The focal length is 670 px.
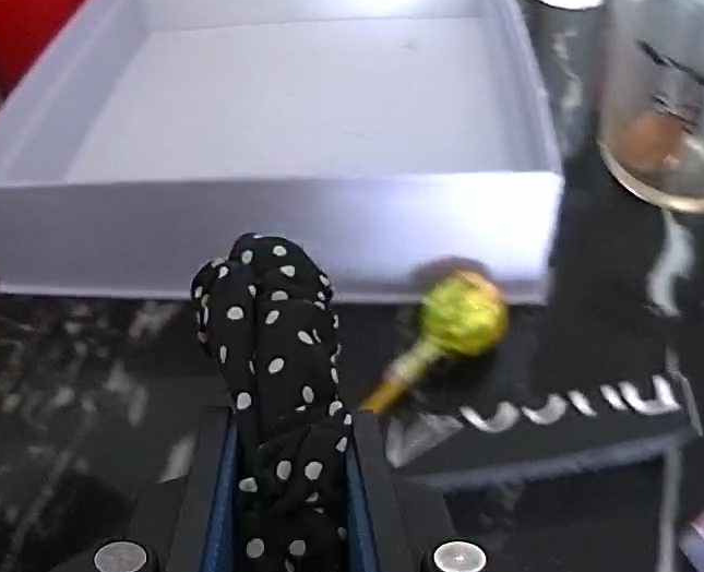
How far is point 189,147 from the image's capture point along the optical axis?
0.315m

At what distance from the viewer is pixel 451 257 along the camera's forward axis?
0.755 feet

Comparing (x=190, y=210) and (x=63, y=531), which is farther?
(x=190, y=210)

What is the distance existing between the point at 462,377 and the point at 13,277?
0.185 m

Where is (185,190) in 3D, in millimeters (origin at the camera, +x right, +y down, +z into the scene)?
(-55, -31, 215)

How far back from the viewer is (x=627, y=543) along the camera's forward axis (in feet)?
0.593

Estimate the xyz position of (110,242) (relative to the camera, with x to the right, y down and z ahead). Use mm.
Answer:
(-89, -15, 236)

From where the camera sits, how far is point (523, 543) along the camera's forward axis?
0.605 feet

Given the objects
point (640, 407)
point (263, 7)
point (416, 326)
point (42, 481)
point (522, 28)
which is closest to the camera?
point (640, 407)

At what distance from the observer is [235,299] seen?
138mm

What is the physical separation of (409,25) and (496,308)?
23.1cm

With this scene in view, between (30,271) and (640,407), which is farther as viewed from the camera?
(30,271)

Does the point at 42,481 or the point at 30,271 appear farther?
the point at 30,271

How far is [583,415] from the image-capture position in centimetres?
18.1

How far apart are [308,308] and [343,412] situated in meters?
0.024

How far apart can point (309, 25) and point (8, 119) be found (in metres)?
0.198

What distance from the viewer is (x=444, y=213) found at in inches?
8.47

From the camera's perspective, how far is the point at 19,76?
35.3cm

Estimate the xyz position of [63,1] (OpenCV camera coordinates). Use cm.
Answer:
(-16.4, -16.3, 33.6)

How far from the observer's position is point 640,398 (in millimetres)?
181

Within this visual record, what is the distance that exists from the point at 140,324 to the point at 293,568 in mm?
163

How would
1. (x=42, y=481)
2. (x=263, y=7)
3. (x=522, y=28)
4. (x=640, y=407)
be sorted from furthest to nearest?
(x=263, y=7) > (x=522, y=28) > (x=42, y=481) > (x=640, y=407)

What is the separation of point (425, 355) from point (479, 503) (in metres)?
0.051
